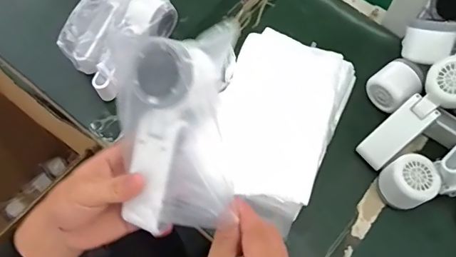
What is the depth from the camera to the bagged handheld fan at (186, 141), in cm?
34.1
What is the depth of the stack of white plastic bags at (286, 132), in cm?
52.6
